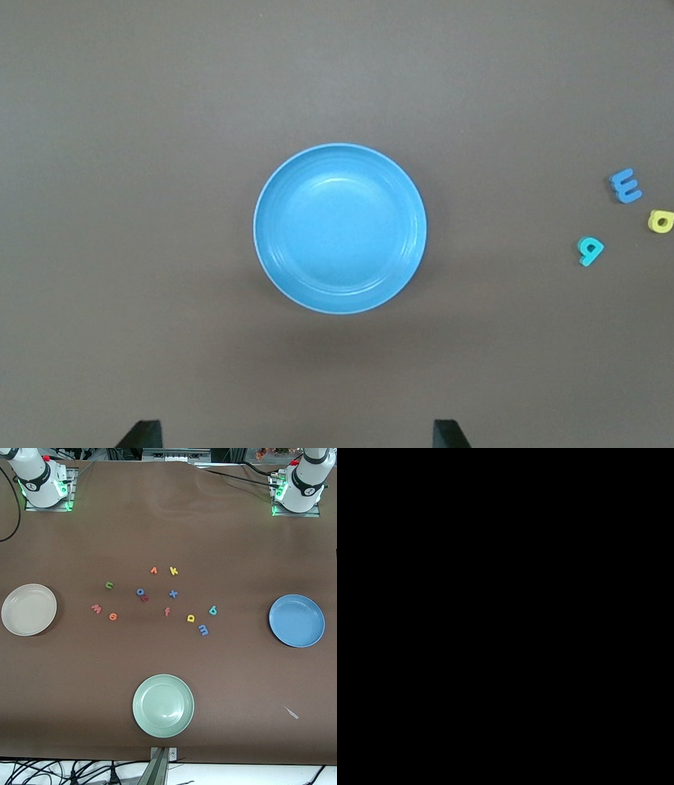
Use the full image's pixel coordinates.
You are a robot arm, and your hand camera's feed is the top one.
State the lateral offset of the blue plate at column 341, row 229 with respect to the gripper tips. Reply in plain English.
I'd say 1.0 in to the right.

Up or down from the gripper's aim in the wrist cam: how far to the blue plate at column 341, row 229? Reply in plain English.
Roughly 2.4 in up.

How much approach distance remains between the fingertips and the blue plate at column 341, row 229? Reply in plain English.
I'd say 15.1 in.

